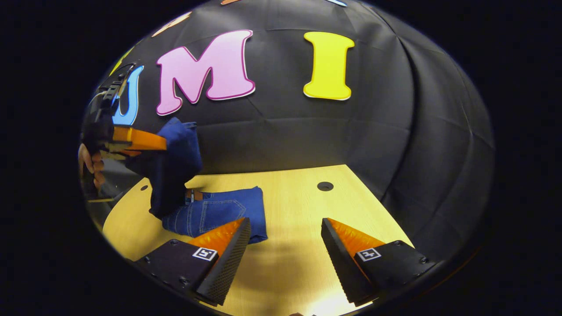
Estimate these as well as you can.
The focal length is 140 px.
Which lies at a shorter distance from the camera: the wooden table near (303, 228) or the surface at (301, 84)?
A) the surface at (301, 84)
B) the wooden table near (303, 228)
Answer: B)
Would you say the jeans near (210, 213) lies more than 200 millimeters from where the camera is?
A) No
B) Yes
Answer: B)
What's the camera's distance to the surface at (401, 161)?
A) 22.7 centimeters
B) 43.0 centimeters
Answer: B)
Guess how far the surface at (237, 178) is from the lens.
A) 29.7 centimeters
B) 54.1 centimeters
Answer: B)
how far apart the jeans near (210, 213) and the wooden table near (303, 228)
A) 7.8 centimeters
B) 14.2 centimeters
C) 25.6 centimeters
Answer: C)
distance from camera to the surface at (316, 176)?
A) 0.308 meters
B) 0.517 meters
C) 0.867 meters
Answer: B)
